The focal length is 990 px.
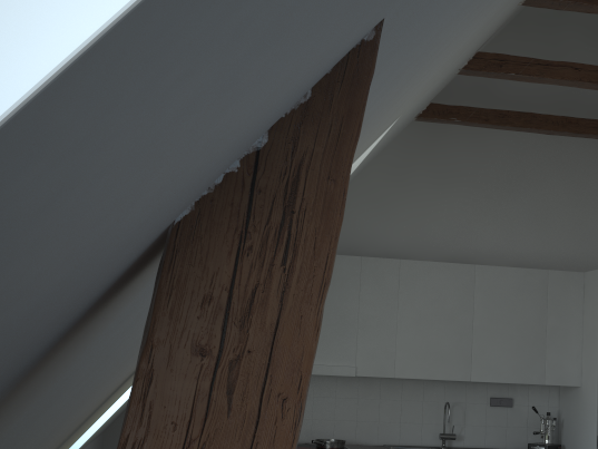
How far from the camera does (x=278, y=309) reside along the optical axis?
0.88 meters

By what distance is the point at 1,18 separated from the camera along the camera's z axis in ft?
1.11

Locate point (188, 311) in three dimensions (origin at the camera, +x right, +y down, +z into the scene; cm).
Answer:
(-10, 8, 87)

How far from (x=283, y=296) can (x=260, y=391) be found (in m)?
0.09

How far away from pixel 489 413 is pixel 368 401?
101cm

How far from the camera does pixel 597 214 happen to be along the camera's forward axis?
324 inches

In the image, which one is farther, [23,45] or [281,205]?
[281,205]

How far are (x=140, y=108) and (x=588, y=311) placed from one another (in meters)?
7.47

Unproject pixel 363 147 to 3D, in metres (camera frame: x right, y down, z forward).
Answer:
(0.23, -0.27, 3.49)

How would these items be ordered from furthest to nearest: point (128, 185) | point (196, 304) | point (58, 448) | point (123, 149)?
point (58, 448) > point (196, 304) > point (128, 185) > point (123, 149)

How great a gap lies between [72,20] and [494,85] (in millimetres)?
8207

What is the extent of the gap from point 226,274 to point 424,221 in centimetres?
727

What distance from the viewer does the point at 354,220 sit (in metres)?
8.01

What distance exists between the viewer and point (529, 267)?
26.6ft

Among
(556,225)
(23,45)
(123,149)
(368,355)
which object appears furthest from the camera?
(556,225)

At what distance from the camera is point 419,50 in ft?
5.64

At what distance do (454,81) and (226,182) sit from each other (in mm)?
7573

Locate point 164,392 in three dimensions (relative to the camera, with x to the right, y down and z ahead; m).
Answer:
(-0.12, 0.14, 0.86)

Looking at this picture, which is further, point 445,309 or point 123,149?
point 445,309

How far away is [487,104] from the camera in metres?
8.26

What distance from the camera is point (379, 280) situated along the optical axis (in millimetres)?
7494

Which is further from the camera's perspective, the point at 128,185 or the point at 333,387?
the point at 333,387

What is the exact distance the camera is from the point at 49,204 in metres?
0.47
